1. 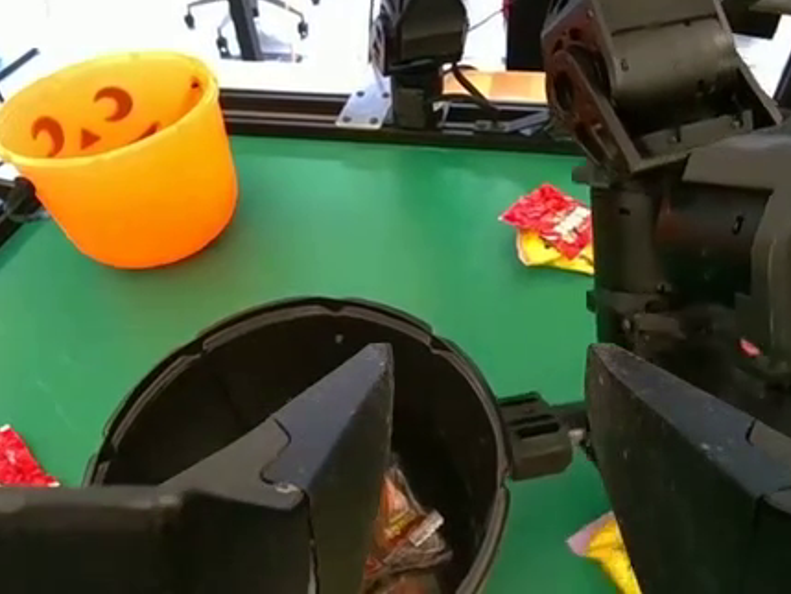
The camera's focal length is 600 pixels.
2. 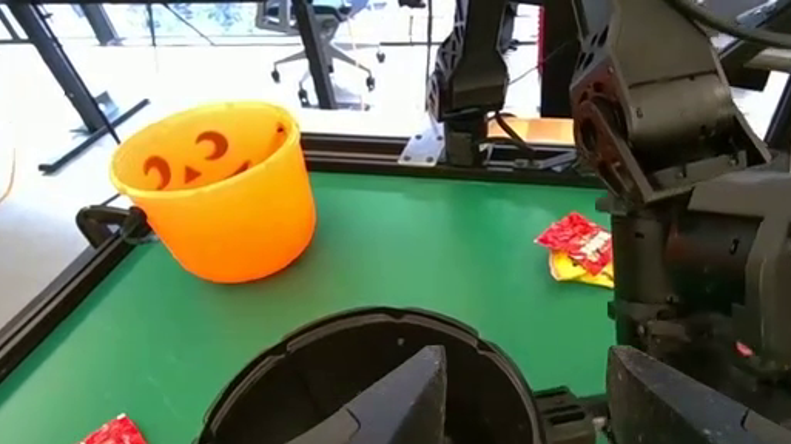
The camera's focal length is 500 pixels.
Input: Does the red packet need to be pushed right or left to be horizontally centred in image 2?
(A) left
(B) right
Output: A
